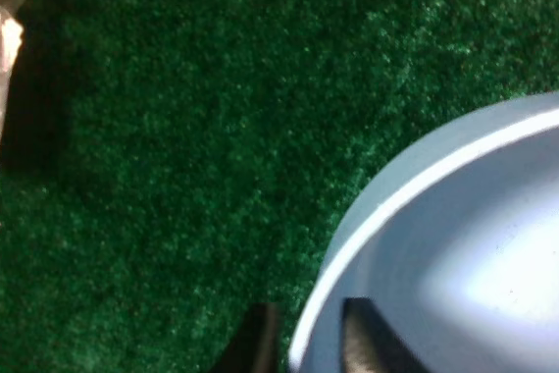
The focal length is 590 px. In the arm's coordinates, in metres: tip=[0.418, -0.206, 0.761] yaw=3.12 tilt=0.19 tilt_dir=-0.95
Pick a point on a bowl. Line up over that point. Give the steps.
Bowl: at (481, 252)
Going straight down, the gripper lands at: (314, 277)
Gap right in the image ~ 0.040 m
Gap up in the image ~ 0.012 m
Image right, in the arm's axes = (cos(yaw), sin(yaw)) = (cos(3.12), sin(3.12)) = (-1.000, 0.022)
Image up, in the arm's axes = (-sin(yaw), cos(yaw)) = (-0.022, -1.000)
Move = gap right * image right + gap up * image up = 0.040 * (-1.000, 0.022) + 0.012 * (-0.022, -1.000) = (-0.040, -0.011) m
Target = tip + move = (0.418, -0.206) + (-0.040, -0.011) = (0.378, -0.217) m
Length of the move = sqrt((-0.040)**2 + (-0.011)**2) = 0.041 m
Lined up before moving (within 0.02 m)? 0.041 >= 0.02, so no
